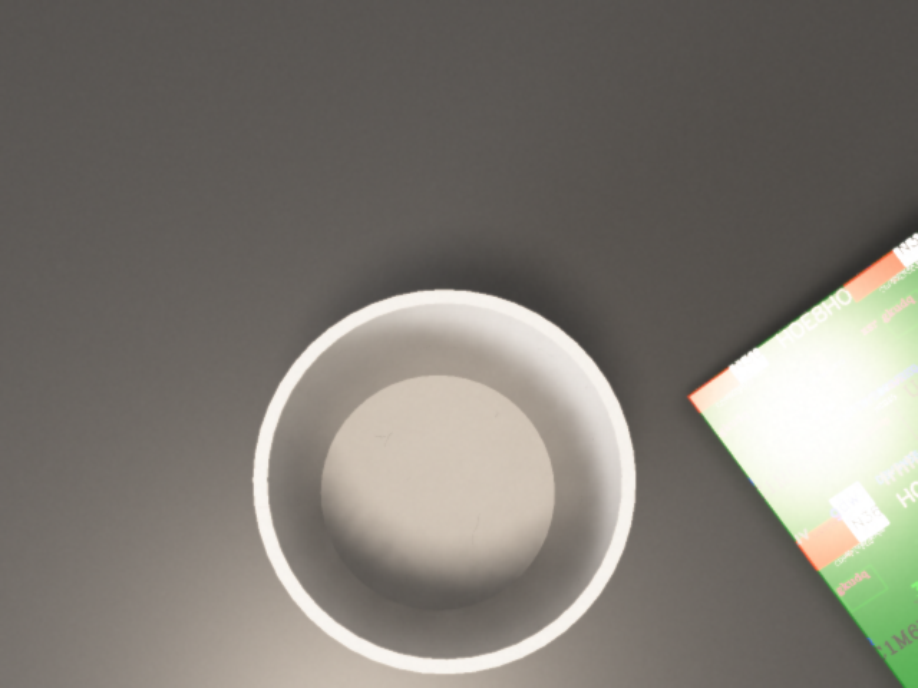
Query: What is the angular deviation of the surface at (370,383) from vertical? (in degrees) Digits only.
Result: 8
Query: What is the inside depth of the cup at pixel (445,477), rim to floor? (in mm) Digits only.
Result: 78
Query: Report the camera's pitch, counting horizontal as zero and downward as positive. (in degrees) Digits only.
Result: 81
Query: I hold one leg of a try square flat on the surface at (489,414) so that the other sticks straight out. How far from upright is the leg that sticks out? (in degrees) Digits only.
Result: 0
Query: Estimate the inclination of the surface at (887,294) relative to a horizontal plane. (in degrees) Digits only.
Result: 19
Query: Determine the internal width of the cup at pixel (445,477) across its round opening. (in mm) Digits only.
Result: 75
